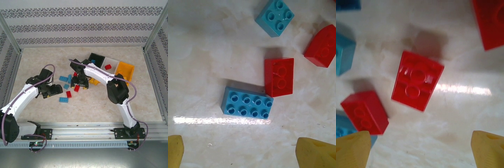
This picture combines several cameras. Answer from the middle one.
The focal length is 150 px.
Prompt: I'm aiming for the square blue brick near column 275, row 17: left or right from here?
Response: Right

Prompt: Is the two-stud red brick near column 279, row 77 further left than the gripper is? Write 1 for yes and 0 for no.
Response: 0

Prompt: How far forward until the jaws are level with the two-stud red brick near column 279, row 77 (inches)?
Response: 4.2 in

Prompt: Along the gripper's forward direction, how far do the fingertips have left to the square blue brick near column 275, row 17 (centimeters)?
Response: 11.3 cm

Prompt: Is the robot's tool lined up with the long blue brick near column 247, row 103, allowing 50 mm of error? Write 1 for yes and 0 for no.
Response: 1

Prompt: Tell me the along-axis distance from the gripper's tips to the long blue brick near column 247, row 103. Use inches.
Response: 3.5 in

